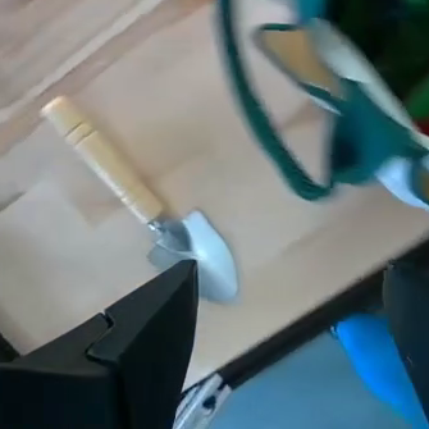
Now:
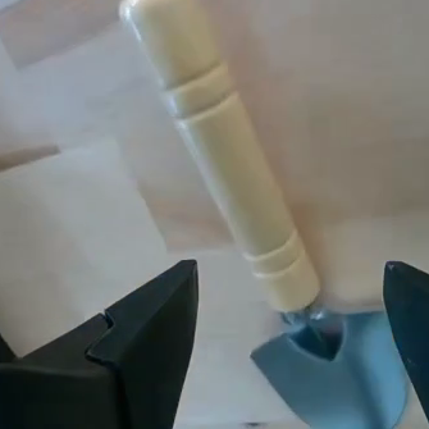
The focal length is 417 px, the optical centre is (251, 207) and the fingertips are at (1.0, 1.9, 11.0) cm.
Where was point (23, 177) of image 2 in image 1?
[5, 216]
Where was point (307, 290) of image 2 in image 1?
[155, 208]
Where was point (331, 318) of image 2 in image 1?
[176, 223]
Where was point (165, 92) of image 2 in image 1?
[67, 136]
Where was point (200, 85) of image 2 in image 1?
[79, 129]
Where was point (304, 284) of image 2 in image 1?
[152, 206]
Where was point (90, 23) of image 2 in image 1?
[30, 127]
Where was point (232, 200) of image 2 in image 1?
[111, 177]
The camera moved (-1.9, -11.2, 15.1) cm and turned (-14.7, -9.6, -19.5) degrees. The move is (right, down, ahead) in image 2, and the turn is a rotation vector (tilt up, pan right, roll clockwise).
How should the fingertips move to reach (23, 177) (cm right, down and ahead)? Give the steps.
Same point in image 1: (5, 216)
Lens distortion: small
Corrected for the turn = (5, 216) rotated by (14.7, 9.6, 19.5) degrees = (109, 42)
Shift in y = 42 - 177 = -135 px
Pixels from centre = 42 - 207 = -165 px
Depth = (focal length * move down - pixels from centre * move ahead) / shift = (417 * (-11.2) - (-165) * 15.1) / (-135) = (-4670.4 - (-2491.5)) / (-135) = -2178.9 / (-135) = 16.1 cm
Right of the camera = (x - centre x) * depth / focal length = (23 - 251) * 16.1 / 417 = -8.8 cm
Down from the camera = (y - centre y) * depth / focal length = (177 - 207) * 16.1 / 417 = -1.2 cm
Offset = (right, down, depth) - fingertips = (-8.8, -1.2, 16.1) - (1.0, 1.9, 11.0) = (-9.8, -3.1, 5.1) cm
Would the fingertips close on that exact spot? no
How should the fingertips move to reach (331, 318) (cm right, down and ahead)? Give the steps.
Same point in image 1: (176, 223)
Lens distortion: small
Corrected for the turn = (176, 223) rotated by (14.7, 9.6, 19.5) degrees = (262, 102)
Shift in y = 102 - 318 = -216 px
Pixels from centre = 102 - 207 = -105 px
Depth = (focal length * move down - pixels from centre * move ahead) / shift = (417 * (-11.2) - (-105) * 15.1) / (-216) = (-4670.4 - (-1585.5)) / (-216) = -3084.9 / (-216) = 14.3 cm
Right of the camera = (x - centre x) * depth / focal length = (331 - 251) * 14.3 / 417 = 2.7 cm
Down from the camera = (y - centre y) * depth / focal length = (318 - 207) * 14.3 / 417 = 3.8 cm
Offset = (right, down, depth) - fingertips = (2.7, 3.8, 14.3) - (1.0, 1.9, 11.0) = (1.7, 1.9, 3.3) cm
Would the fingertips close on that exact spot? no
